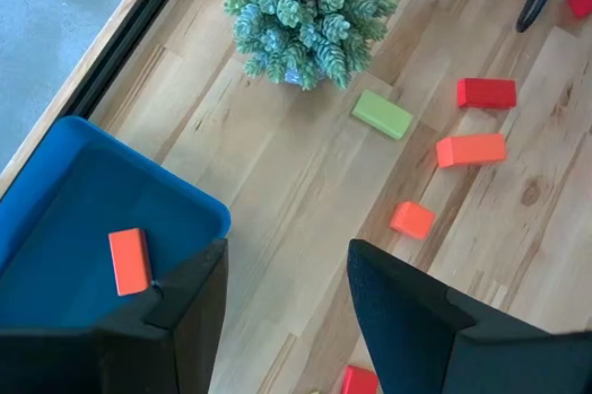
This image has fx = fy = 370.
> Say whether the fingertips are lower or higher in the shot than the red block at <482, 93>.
The fingertips are lower in the shot.
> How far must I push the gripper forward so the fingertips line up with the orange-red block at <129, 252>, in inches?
8.5 in in the pointing direction.
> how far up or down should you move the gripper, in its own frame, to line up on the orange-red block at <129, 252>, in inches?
The gripper should go 4.7 in down.
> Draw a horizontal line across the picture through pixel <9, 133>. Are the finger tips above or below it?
In the picture, the finger tips are below pixel <9, 133>.
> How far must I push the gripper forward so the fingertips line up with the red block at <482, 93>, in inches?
13.1 in in the pointing direction.
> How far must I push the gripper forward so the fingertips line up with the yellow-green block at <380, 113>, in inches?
12.4 in in the pointing direction.
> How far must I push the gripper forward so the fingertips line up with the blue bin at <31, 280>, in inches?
8.9 in in the pointing direction.
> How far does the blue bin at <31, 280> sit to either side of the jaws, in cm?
Estimate: 24.9 cm to the left.
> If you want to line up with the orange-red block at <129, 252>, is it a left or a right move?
Left, that's it.
